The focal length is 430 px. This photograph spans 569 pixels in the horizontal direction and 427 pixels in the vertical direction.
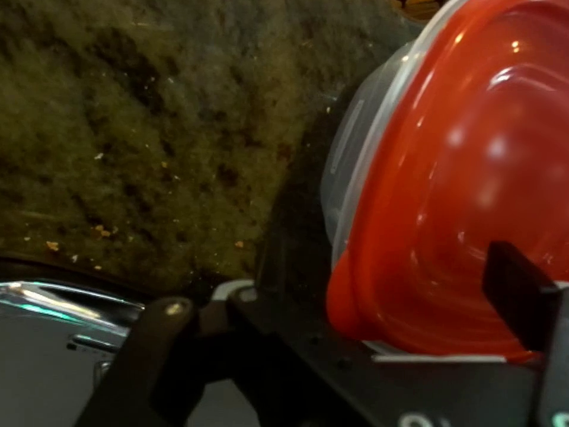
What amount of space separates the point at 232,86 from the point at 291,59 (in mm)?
34

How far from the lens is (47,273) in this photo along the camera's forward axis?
0.682 feet

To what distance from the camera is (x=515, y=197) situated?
0.175 metres

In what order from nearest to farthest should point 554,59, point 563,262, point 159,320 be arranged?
point 159,320 < point 554,59 < point 563,262

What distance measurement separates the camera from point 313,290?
0.268m

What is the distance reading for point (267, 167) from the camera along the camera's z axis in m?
0.232

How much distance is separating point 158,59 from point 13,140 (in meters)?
0.069

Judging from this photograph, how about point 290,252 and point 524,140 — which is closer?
point 524,140

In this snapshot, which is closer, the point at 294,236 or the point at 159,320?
the point at 159,320

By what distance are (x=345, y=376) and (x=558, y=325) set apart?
0.052 metres

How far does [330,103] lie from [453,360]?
0.167m

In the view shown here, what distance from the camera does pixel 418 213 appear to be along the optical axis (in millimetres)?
162

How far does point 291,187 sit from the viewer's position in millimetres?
241

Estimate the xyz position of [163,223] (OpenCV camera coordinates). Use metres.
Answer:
(-0.060, 0.005, 0.220)

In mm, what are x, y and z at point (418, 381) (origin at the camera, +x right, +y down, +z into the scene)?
(27, 34, 87)

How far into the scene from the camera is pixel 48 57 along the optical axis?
0.182 meters

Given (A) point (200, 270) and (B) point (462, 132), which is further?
(A) point (200, 270)

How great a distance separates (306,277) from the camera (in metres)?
0.263

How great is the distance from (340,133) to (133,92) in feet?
0.348

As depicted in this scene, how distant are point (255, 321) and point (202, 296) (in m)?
0.142

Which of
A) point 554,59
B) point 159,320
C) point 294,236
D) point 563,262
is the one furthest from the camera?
point 294,236

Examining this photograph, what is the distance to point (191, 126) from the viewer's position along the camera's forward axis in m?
0.211

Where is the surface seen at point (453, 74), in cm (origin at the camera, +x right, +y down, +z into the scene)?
(5.8, -4.8, 14.7)
